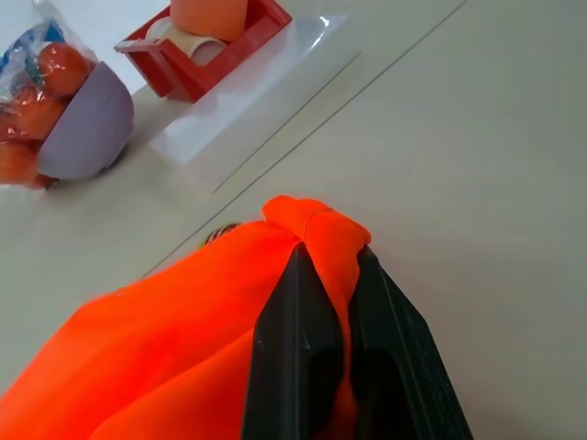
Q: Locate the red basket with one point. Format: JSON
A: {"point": [197, 47]}
